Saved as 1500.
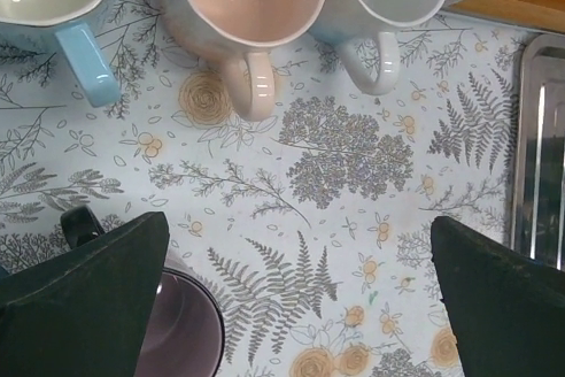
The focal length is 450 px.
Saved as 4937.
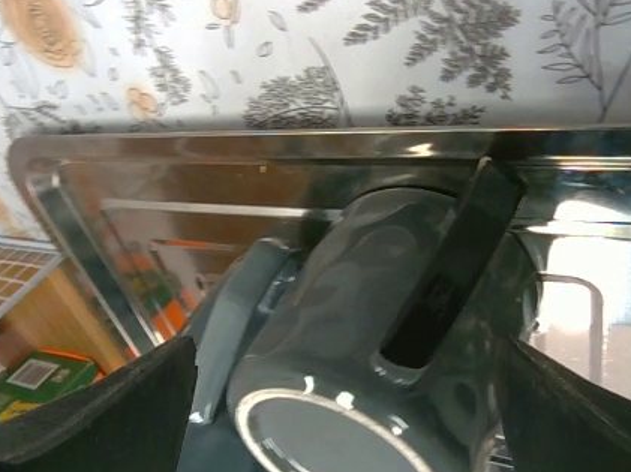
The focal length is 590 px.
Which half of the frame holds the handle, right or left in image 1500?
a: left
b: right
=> a
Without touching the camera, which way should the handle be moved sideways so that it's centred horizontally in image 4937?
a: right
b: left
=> b
